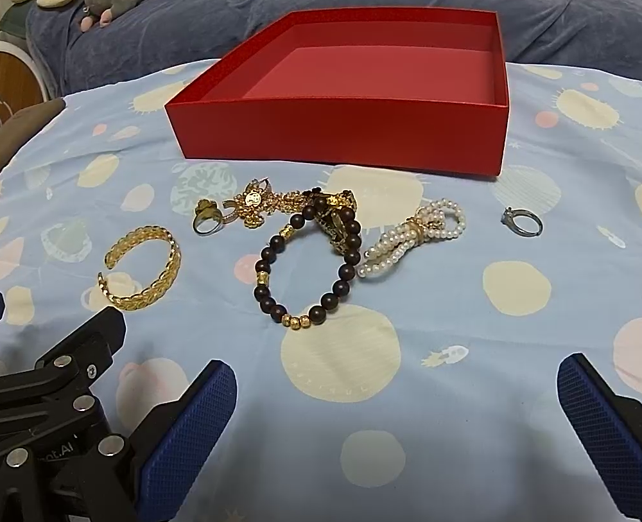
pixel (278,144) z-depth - 10.2in
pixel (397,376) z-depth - 6.1in
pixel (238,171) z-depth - 10.6in
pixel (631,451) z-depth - 2.2in
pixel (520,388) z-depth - 5.6in
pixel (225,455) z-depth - 5.7in
